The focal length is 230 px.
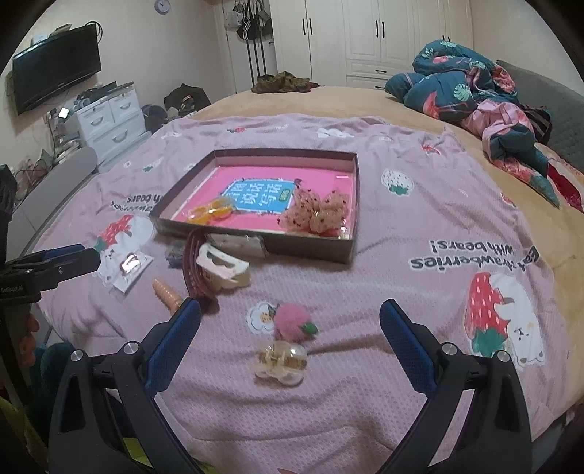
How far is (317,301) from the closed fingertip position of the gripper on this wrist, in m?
0.103

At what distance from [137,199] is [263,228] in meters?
0.321

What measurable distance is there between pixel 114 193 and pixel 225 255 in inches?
17.27

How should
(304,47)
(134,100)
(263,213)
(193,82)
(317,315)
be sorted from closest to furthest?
1. (317,315)
2. (263,213)
3. (134,100)
4. (304,47)
5. (193,82)

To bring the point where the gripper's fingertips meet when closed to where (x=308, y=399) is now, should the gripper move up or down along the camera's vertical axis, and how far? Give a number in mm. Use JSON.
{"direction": "down", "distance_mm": 94}

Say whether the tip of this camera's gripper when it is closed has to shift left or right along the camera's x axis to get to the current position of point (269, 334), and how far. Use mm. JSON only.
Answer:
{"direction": "left", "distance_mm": 21}

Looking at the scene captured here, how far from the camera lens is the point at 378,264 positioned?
25.1 centimetres

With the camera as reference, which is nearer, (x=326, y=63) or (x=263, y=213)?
(x=263, y=213)

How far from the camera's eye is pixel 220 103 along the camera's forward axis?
1163 mm

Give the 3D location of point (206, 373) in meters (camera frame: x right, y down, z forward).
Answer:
(-0.078, 0.126, 0.173)

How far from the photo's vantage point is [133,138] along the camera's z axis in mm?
1224

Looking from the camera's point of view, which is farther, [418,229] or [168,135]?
[168,135]

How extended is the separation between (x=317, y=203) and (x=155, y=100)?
7.871 feet

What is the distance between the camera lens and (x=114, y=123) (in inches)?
40.51

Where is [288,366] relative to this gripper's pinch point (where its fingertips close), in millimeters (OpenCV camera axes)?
(-3, 68, 35)

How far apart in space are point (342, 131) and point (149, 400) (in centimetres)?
63.5

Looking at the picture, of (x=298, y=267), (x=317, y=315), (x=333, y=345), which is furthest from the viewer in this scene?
(x=298, y=267)

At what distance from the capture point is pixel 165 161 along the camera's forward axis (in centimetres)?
51.2

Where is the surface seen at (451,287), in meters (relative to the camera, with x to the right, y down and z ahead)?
(0.185, 0.056, 0.205)

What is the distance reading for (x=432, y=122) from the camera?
73.1 cm

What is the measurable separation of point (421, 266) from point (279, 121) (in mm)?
581

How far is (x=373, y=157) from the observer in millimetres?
431

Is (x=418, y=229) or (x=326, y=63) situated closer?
(x=418, y=229)

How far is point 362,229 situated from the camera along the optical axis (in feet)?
0.973

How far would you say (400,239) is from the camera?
0.894 ft

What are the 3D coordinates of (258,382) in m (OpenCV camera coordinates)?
(-0.028, 0.126, 0.167)

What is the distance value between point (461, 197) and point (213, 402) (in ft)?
1.520
